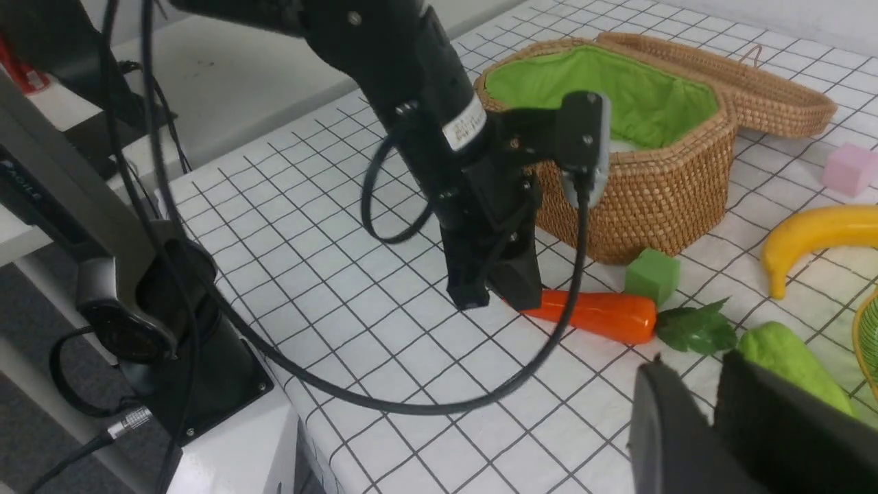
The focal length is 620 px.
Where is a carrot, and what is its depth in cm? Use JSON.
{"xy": [614, 314], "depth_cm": 53.5}
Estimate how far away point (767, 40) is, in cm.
89.0
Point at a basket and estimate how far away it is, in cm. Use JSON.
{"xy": [782, 108], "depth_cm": 61.8}
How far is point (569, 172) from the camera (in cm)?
39.0
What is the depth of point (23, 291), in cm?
215.7
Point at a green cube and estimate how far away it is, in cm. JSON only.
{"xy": [654, 269], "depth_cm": 55.9}
